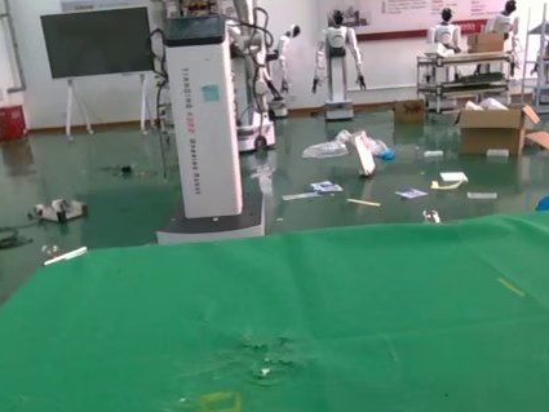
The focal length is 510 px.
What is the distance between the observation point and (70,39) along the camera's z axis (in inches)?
258.46

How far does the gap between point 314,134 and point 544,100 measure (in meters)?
2.696

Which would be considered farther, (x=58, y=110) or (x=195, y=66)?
(x=58, y=110)

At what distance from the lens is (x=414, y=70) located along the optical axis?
644.9 cm

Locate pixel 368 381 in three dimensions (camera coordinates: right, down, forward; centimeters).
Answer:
(8.5, 15.8, 45.2)

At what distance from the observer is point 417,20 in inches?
248.04

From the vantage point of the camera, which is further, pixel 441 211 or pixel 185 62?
pixel 441 211

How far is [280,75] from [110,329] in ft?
19.723

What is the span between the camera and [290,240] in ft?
2.541

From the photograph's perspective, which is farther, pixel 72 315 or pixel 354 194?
pixel 354 194

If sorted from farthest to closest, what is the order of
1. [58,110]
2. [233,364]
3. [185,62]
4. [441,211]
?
[58,110] → [441,211] → [185,62] → [233,364]

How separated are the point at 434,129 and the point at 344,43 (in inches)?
60.45

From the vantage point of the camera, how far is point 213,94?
2.221 metres

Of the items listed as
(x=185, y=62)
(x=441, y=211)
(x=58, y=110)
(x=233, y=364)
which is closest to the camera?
(x=233, y=364)

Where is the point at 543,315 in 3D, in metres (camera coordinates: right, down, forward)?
(0.290, 0.118, 0.541)

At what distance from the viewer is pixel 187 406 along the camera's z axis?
1.422 ft

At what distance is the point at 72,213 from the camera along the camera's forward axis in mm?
3687

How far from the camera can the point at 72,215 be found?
12.126 feet

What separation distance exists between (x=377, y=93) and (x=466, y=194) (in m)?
3.387

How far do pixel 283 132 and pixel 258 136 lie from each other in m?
0.968

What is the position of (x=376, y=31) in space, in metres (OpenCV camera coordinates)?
(1.275, -2.176, 6.406)

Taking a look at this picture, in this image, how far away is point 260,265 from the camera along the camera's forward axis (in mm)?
701

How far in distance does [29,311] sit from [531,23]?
22.184 ft
